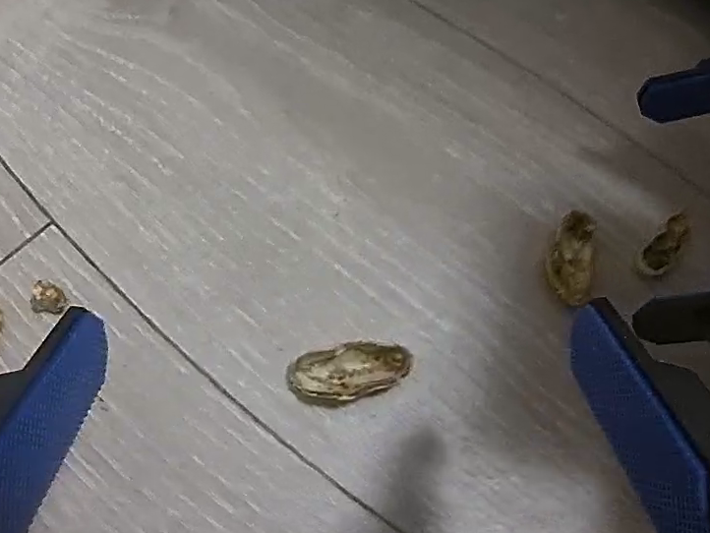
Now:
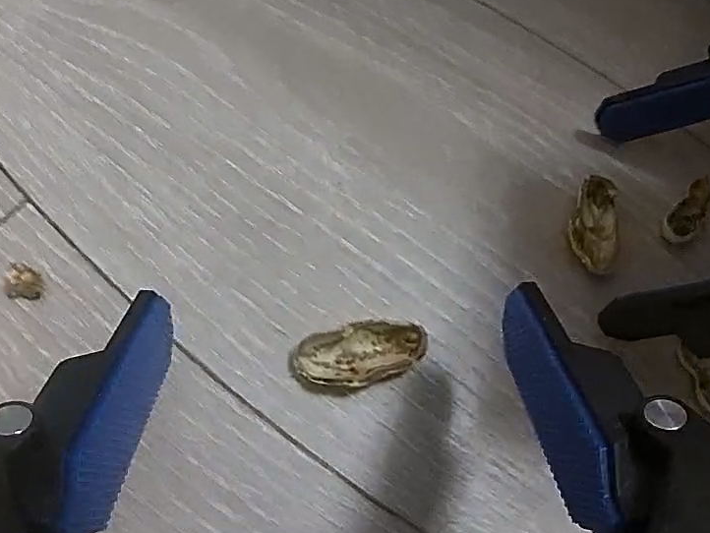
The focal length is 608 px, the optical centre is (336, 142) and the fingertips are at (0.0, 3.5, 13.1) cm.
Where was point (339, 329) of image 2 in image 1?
[332, 348]
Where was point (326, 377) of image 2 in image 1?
[319, 390]
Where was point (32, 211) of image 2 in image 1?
[56, 232]
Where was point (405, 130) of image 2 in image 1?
[398, 163]
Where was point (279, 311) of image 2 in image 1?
[278, 329]
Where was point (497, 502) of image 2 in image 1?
[468, 506]
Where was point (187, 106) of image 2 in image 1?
[197, 137]
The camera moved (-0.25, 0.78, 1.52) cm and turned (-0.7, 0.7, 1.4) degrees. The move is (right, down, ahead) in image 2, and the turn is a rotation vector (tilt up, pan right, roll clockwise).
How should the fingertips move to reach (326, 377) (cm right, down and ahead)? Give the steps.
Match in image 1: (319, 390)
Lens distortion: too large to triangulate
Estimated depth ≈ 12.8 cm
Right of the camera ≈ -0.2 cm
Down from the camera ≈ 5.2 cm
Offset = (right, down, depth) − fingertips = (-0.2, 5.2, 12.8) − (0.0, 3.5, 13.1) = (-0.2, 1.7, -0.3) cm
Would closing now pinch that exact spot? maybe
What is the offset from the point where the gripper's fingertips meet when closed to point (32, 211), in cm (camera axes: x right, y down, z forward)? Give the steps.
Match in image 1: (56, 232)
Lens distortion: too large to triangulate
Estimated depth ≈ 14.4 cm
Right of the camera ≈ -7.9 cm
Down from the camera ≈ 1.8 cm
Offset = (right, down, depth) − fingertips = (-7.9, 1.8, 14.4) − (0.0, 3.5, 13.1) = (-7.9, -1.7, 1.3) cm
Would closing now pinch that exact spot? no
